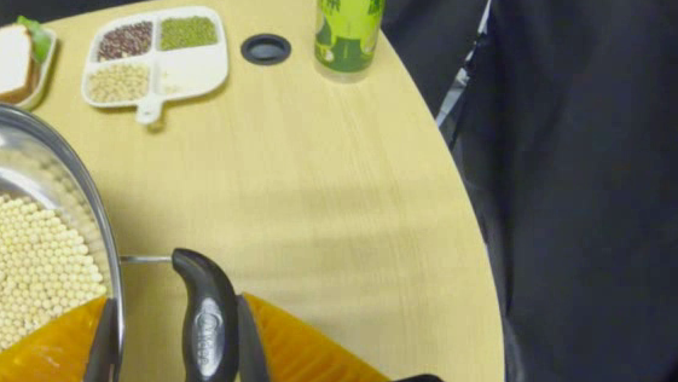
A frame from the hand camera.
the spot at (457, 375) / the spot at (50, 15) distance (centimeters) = 79.0
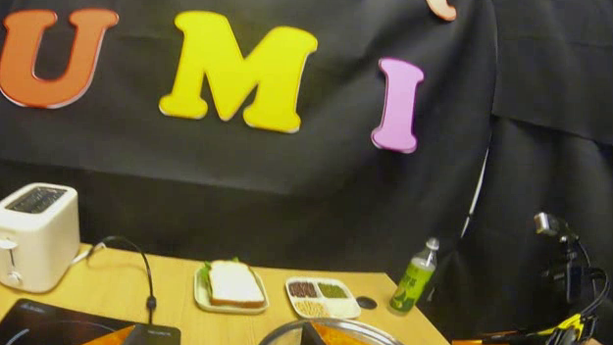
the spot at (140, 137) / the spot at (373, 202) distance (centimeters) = 61.0
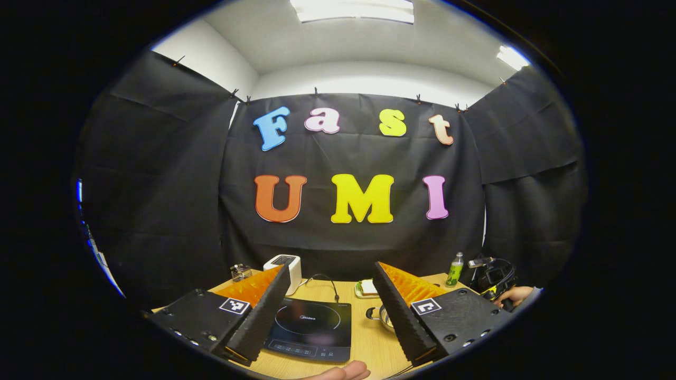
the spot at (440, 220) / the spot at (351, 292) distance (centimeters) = 62.9
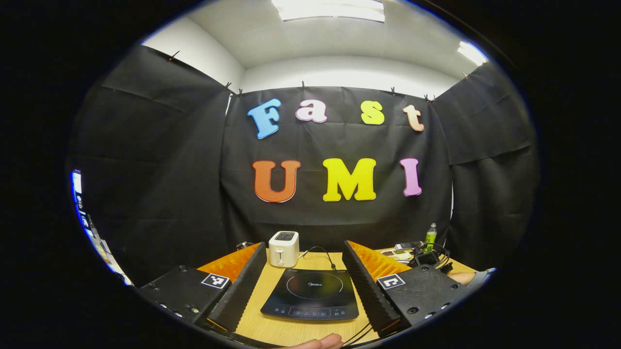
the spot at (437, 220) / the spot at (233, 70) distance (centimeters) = 251.9
